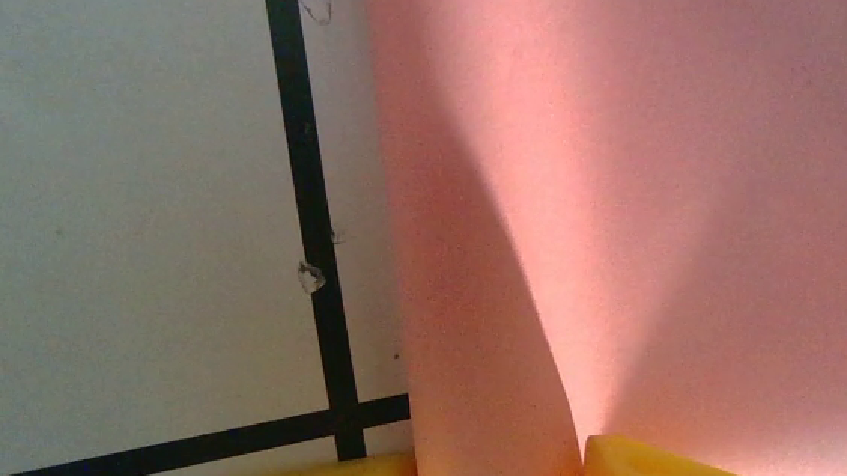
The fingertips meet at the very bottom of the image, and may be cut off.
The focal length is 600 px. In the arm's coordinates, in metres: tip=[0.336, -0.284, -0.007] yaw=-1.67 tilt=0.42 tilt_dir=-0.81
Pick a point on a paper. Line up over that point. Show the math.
Paper: pixel (647, 83)
Where the gripper would land: (487, 463)
Offset right in the picture ≈ 0.020 m
Offset up in the picture ≈ 0.058 m
Picture right, in the arm's axes = (cos(yaw), sin(yaw)) = (cos(-1.67), sin(-1.67)) = (-0.099, -0.995)
Picture up, in the arm's axes = (-sin(yaw), cos(yaw)) = (0.995, -0.099)
Move = offset right × picture right + offset up × picture up = 0.020 × (-0.099, -0.995) + 0.058 × (0.995, -0.099) = (0.056, -0.026) m
Goal = tip + move = (0.336, -0.284) + (0.056, -0.026) = (0.392, -0.310) m
Length of the move = √(0.056² + (-0.026)²) = 0.062 m
Lined up to begin with (within 0.02 m)? 0.062 ≥ 0.02, so no
